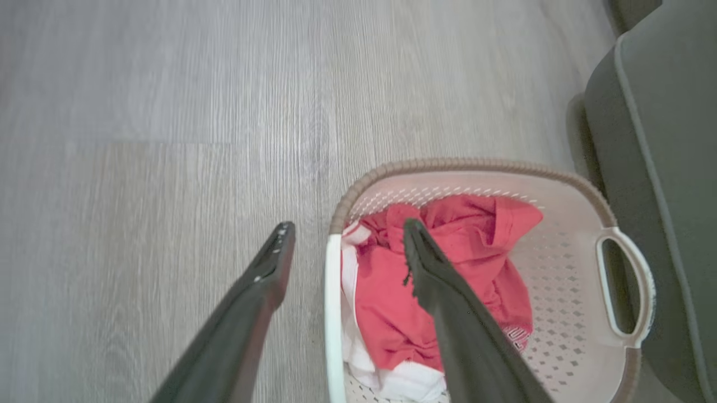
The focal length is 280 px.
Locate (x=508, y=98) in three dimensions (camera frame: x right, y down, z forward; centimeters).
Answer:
(27.1, -16.7, 47.8)

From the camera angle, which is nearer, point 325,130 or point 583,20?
point 325,130

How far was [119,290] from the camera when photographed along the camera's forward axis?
27.4 cm

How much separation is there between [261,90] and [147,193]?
18.6 centimetres

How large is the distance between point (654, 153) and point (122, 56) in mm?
706

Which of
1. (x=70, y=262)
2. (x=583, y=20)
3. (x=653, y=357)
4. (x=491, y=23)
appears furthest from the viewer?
(x=583, y=20)

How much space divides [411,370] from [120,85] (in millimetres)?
460

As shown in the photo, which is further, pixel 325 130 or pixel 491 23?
pixel 491 23

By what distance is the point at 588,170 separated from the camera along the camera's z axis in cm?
48.3

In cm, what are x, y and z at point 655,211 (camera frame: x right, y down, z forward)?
(40.8, 2.7, 35.0)

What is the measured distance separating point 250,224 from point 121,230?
5.26 inches

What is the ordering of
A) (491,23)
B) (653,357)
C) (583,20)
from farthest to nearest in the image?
(583,20) > (491,23) > (653,357)

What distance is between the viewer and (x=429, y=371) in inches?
10.48

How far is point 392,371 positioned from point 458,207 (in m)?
0.180

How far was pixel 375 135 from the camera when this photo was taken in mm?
392

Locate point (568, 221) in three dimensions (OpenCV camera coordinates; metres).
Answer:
(0.228, 0.033, 0.286)

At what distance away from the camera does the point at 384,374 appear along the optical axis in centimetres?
26.4

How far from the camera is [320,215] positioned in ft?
1.127

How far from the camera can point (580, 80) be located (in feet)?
1.758

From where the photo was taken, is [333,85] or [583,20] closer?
[333,85]

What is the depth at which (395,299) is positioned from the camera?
270 mm

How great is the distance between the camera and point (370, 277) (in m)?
0.270

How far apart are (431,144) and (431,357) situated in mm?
282
